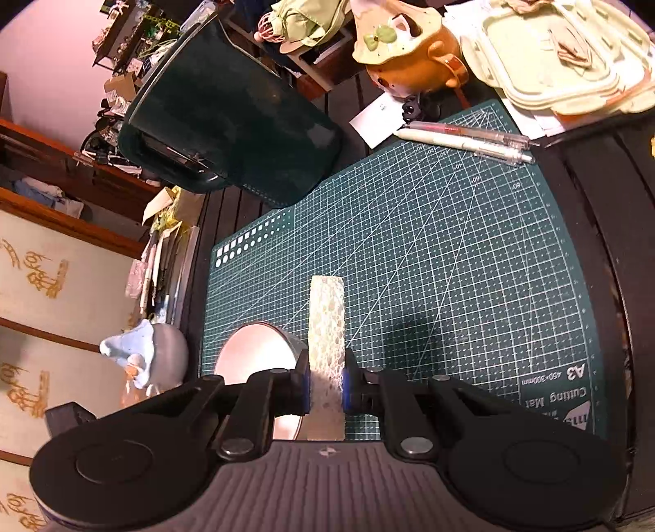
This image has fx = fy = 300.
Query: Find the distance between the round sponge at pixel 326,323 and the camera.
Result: 12.0 centimeters
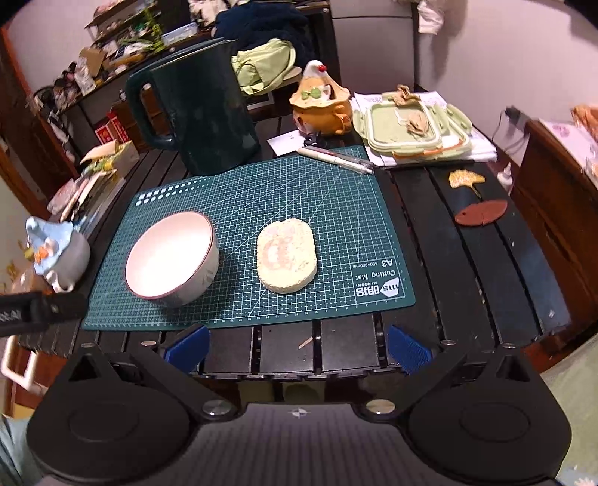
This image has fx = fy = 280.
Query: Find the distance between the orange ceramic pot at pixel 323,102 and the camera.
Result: 40.6 centimeters
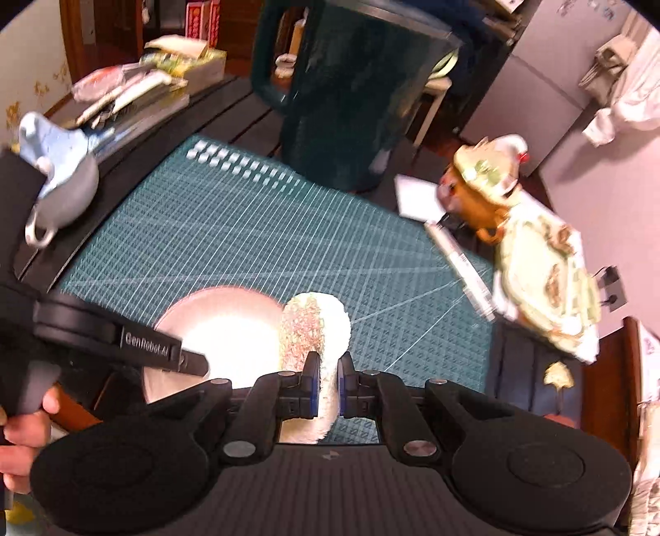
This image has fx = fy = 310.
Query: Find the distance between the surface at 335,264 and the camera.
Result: 31.2 centimeters
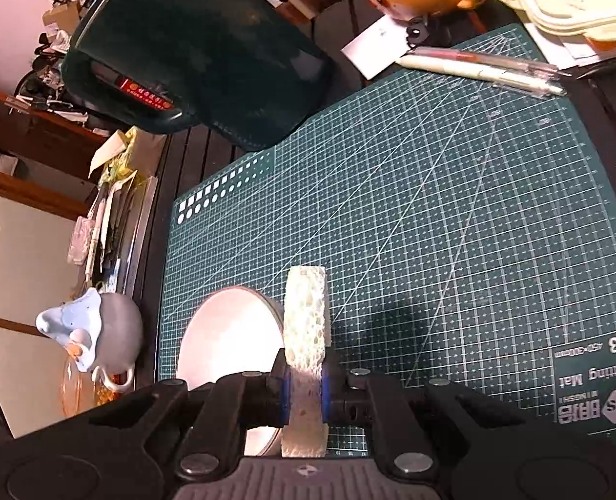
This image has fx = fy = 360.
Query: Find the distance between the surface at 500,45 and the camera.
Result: 21.6 centimeters
